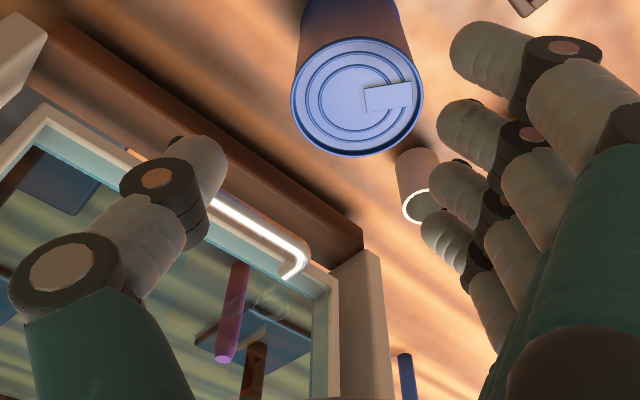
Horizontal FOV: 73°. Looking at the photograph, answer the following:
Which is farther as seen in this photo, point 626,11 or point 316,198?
point 316,198

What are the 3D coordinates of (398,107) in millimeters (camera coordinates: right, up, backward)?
(40, 48, -224)

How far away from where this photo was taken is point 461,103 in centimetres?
12.7

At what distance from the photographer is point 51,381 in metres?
0.08

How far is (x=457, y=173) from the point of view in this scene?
5.50 inches

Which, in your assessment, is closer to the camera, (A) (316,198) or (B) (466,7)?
(B) (466,7)

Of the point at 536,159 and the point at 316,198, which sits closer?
the point at 536,159

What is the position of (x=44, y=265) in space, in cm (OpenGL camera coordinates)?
(-6.1, -1.4, -9.6)

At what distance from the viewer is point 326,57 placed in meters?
0.21

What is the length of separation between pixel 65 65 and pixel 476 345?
0.54 m

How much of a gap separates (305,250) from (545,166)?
0.17 m

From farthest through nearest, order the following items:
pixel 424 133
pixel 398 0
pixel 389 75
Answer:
pixel 424 133
pixel 398 0
pixel 389 75

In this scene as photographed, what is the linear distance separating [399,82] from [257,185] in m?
0.15

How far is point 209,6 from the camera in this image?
11.30 inches

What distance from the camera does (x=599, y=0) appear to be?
0.919ft

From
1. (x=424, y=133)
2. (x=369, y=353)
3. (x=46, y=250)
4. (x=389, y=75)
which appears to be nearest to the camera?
(x=46, y=250)

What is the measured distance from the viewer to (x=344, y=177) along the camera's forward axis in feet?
1.25

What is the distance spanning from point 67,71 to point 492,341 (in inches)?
11.12

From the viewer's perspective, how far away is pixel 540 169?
4.07 inches

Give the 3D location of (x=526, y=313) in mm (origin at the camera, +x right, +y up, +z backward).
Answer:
(37, -20, -78)

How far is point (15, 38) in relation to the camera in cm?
23.6

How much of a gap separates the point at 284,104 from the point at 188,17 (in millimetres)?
89

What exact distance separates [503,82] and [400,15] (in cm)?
20.6
